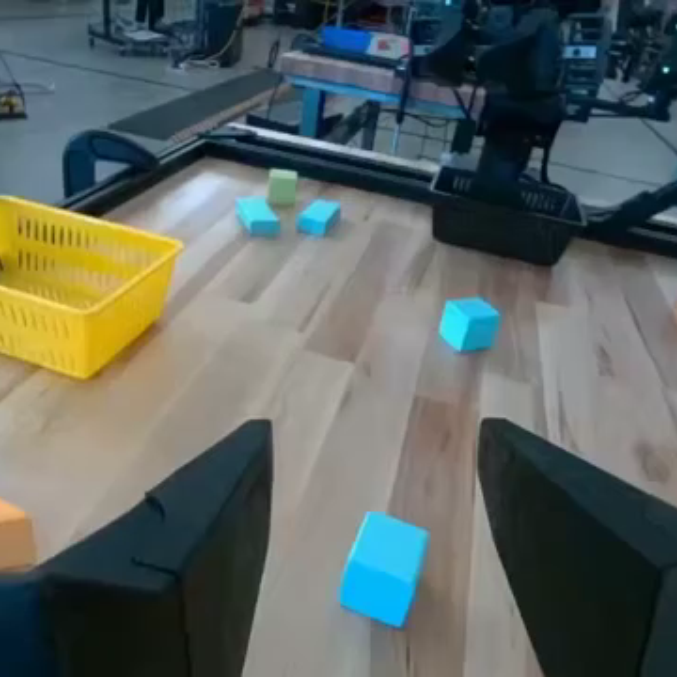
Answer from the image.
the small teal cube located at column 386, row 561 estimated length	0.042 meters
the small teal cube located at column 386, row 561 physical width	0.029 meters
